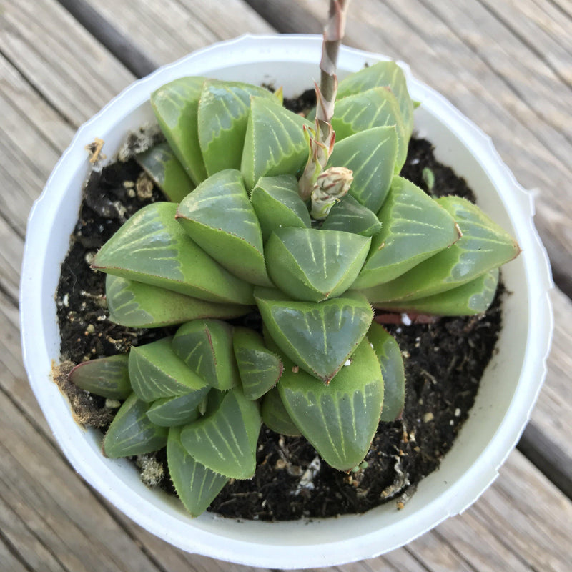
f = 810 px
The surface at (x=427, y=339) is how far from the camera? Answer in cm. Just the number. 19.3
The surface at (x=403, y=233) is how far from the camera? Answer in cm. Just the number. 15.5
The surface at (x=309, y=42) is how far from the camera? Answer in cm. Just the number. 19.1
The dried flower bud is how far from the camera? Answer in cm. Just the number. 14.0
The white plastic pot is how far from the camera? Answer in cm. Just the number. 18.8
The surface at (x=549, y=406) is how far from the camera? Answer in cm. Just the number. 20.8
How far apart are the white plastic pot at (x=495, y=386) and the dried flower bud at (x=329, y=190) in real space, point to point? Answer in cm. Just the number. 7.5
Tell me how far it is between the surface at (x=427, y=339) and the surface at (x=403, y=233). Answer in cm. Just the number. 4.6
